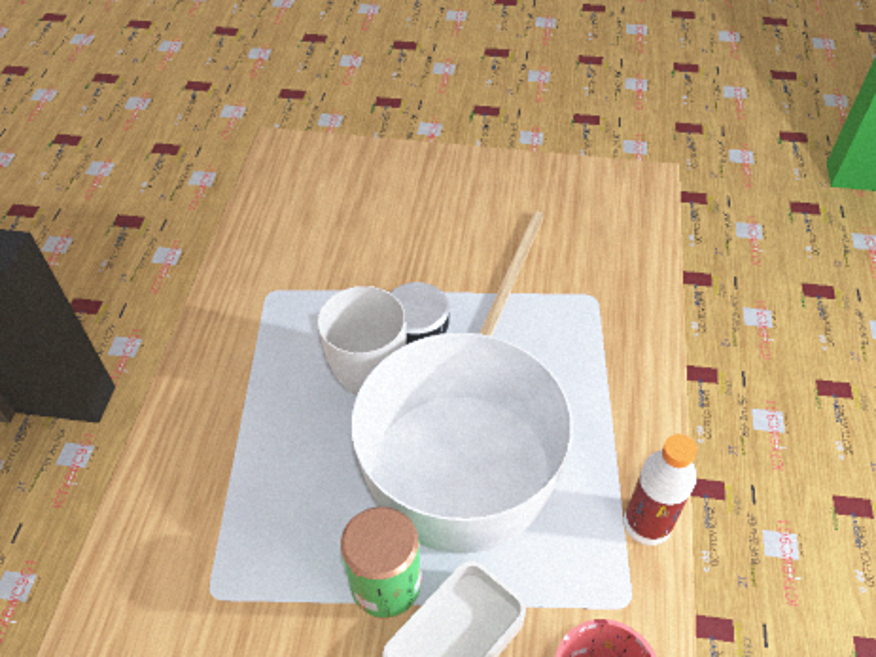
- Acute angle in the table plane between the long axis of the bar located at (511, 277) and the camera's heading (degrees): 22
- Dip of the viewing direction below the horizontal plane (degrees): 51
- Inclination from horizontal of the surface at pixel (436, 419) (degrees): 0
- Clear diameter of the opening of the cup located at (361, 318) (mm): 96
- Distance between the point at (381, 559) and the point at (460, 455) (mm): 218
